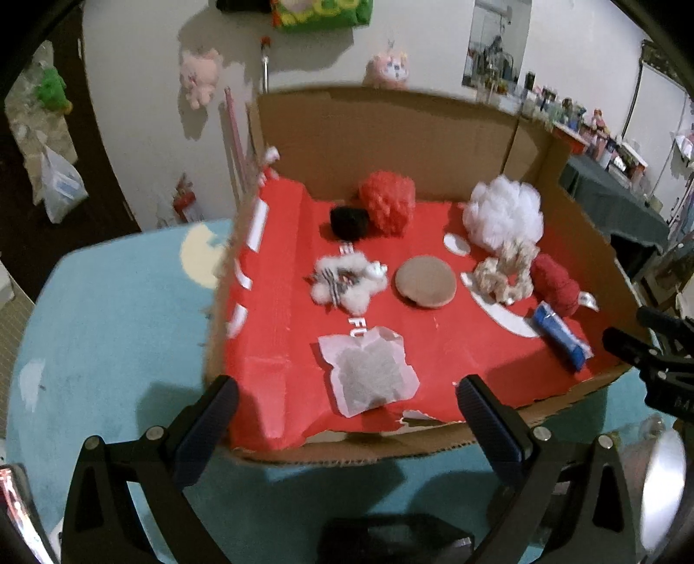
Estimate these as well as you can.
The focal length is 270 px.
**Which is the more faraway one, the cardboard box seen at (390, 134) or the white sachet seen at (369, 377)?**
the cardboard box

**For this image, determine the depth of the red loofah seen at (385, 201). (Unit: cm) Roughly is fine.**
23 cm

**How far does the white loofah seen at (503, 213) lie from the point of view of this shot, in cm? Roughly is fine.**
22 cm

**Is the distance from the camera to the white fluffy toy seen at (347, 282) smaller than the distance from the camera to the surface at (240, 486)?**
no

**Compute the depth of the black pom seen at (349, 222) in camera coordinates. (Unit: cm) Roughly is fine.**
23 cm

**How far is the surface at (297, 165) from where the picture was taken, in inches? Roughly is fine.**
10 in

